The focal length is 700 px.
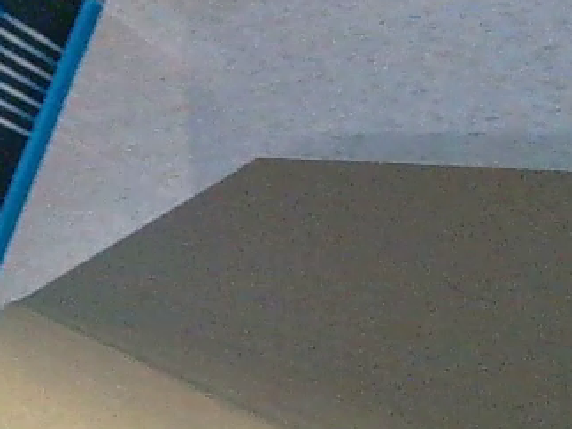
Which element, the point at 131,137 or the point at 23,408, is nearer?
the point at 23,408

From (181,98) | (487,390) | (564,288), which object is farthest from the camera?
(181,98)

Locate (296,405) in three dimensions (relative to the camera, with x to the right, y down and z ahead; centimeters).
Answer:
(0.3, 5.3, 18.9)

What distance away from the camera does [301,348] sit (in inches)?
8.45

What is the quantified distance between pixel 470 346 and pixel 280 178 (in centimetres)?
20.7

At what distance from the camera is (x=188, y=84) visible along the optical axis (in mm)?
591

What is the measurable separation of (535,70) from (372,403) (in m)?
0.245

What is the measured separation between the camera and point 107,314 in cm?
27.8

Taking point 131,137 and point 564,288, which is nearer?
point 564,288

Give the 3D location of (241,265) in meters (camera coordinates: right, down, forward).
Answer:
(-0.018, 0.021, 0.286)

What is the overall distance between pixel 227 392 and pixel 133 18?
0.590 meters

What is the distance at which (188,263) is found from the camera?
304 millimetres

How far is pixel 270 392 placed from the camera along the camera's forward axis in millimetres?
198

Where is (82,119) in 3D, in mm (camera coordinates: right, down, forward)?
(-207, -95, 706)

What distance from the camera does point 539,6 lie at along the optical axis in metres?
0.380

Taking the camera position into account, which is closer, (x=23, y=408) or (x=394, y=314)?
(x=394, y=314)

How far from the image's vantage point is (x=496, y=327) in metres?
0.197

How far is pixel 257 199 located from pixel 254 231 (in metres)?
0.043

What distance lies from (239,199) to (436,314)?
0.174 meters

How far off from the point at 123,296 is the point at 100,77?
1.575ft

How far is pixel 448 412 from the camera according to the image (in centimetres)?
17.0

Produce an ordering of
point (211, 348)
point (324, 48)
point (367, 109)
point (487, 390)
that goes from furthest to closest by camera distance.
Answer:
point (324, 48)
point (367, 109)
point (211, 348)
point (487, 390)

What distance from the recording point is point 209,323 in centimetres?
24.6
